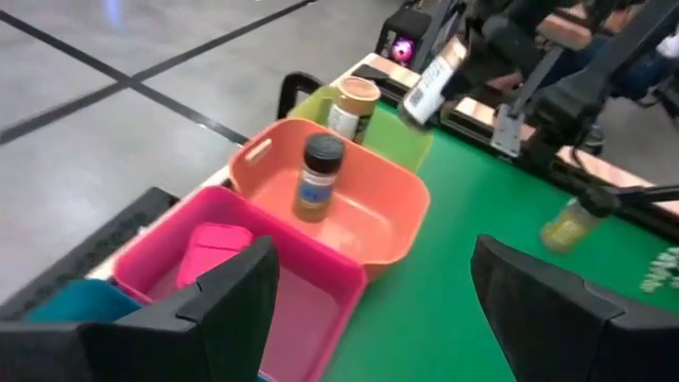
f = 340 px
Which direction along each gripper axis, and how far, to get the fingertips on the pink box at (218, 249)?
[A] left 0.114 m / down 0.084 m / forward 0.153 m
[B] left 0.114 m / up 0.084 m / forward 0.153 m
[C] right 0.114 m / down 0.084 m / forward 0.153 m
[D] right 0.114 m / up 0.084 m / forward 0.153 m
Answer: [A]
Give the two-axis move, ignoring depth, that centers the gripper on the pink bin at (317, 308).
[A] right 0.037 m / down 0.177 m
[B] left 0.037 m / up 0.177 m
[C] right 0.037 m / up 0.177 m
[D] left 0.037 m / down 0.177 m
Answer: [D]
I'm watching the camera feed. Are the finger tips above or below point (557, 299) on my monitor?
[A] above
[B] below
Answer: [A]
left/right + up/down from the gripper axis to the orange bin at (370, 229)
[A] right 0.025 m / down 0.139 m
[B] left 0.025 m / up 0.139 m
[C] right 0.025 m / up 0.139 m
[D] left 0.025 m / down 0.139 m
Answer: [A]
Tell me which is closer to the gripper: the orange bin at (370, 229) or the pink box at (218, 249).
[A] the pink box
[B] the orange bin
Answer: [A]
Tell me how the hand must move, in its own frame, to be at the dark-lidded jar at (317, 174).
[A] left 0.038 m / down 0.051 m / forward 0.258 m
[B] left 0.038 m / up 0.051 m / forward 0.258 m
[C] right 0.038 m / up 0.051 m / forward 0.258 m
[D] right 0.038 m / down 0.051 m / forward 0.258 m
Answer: [A]
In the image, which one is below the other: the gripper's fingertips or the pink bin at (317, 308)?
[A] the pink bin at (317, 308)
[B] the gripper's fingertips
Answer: [A]
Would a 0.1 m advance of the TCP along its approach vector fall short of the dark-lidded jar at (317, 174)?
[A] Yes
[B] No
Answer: [A]
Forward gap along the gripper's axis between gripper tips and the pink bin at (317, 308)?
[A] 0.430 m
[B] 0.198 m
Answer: [B]
